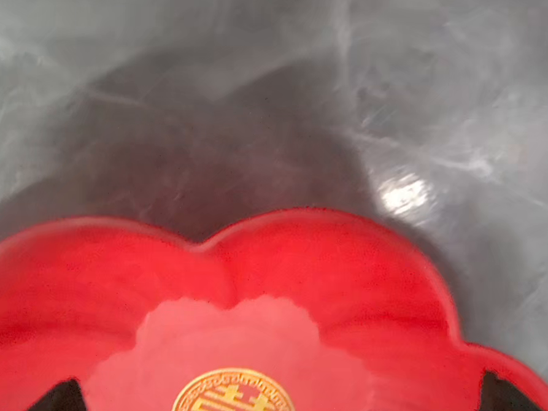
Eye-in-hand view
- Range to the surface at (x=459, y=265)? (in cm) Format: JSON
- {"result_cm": 17.9}
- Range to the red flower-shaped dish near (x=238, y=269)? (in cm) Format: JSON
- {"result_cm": 16.2}
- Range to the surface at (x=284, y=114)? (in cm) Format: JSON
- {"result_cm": 15.6}
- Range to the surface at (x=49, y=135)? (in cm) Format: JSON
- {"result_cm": 15.9}
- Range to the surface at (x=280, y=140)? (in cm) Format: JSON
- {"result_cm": 16.0}
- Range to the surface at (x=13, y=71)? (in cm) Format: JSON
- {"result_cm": 15.0}
